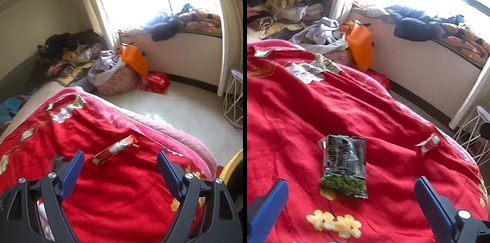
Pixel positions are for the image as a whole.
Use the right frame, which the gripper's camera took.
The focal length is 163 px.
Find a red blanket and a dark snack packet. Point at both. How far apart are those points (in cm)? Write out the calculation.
Red blanket: at (249, 128), depth ≈ 18.7 cm
Dark snack packet: at (345, 166), depth ≈ 17.2 cm
Difference in the image plane ≈ 13.6 cm
Depth difference = 18.7 - 17.2 = 1.5 cm
Total distance = √(difference in the image plane² + depth difference²) = √(13.6² + 1.5²) = 13.7 cm
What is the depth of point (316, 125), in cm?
22.9
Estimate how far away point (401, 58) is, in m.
1.352
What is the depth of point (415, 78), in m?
1.376
